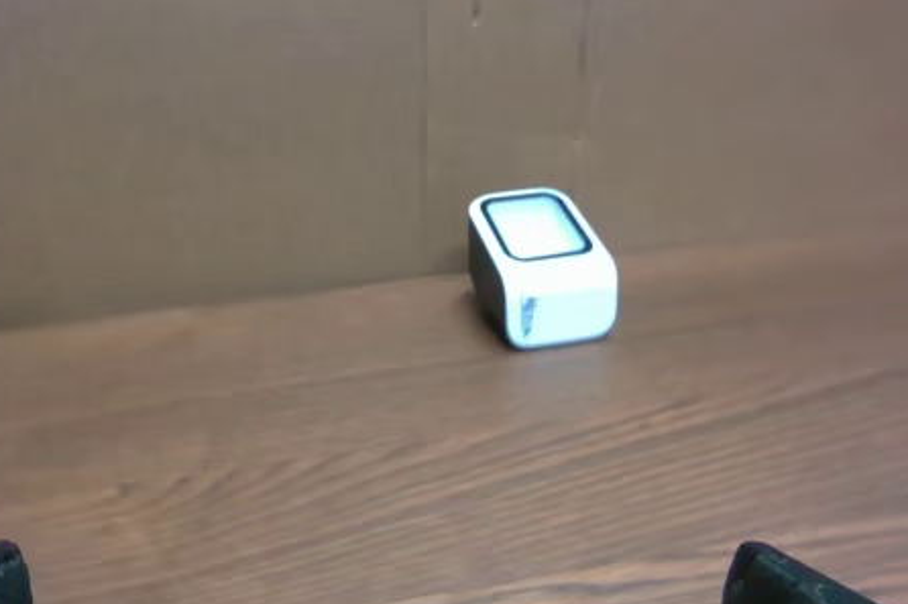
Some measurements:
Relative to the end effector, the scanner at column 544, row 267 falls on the right.
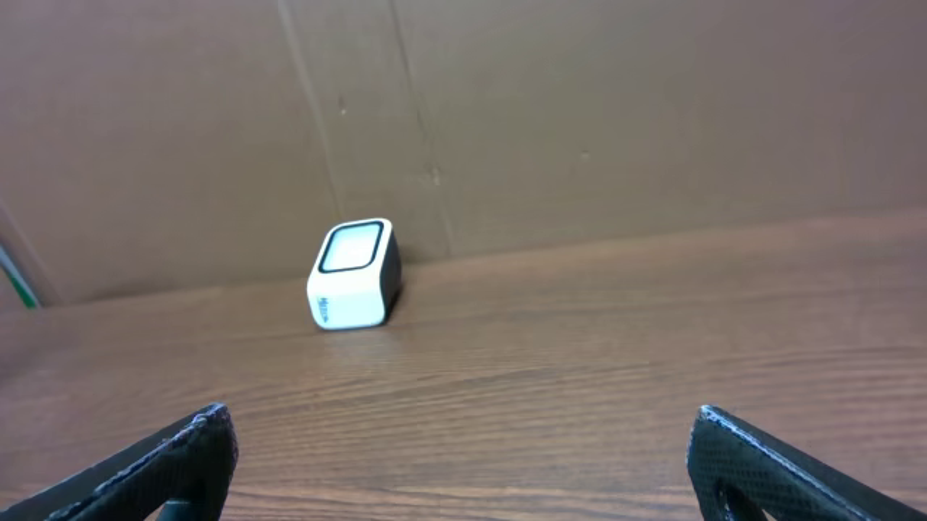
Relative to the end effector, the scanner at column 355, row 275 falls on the left.
